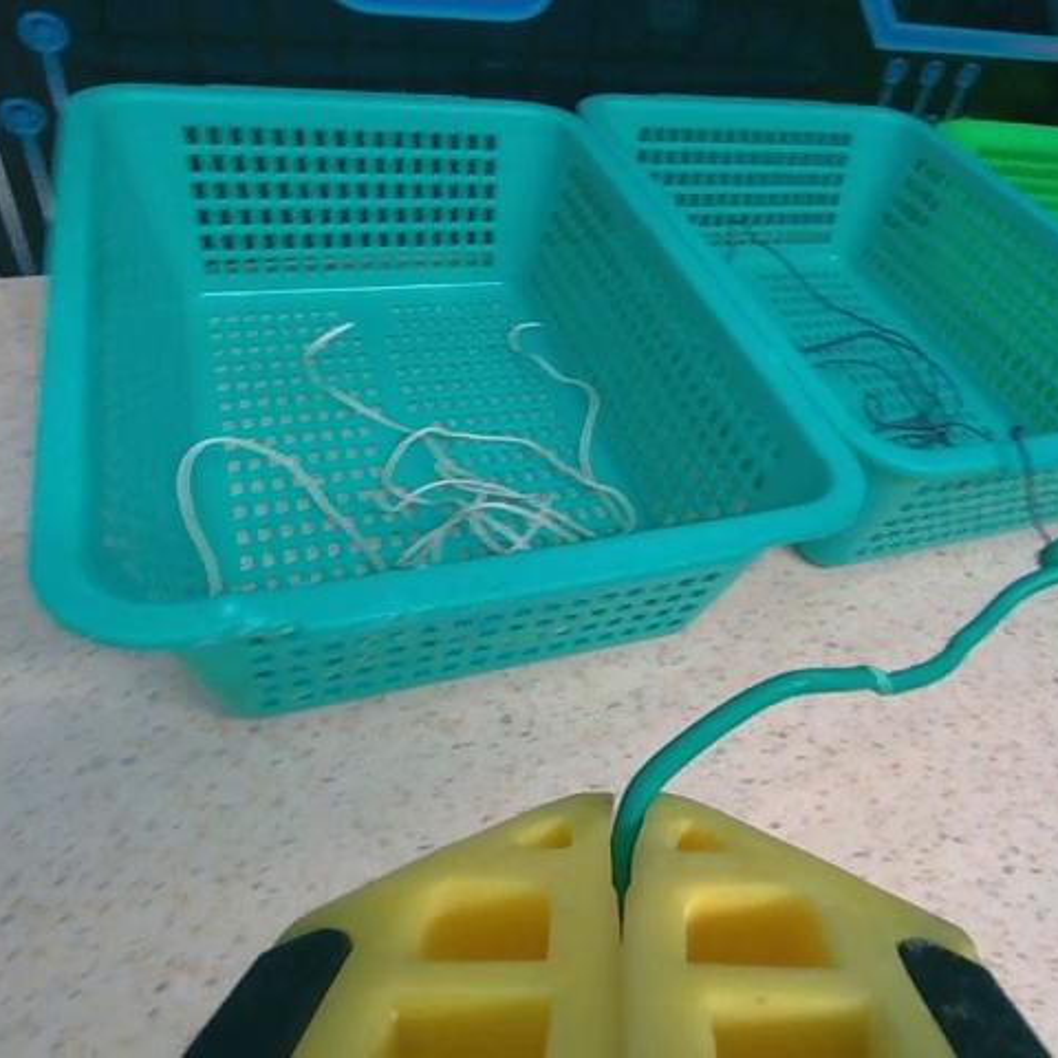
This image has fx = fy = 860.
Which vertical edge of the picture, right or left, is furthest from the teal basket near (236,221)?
Right
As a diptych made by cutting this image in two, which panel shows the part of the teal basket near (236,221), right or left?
Left
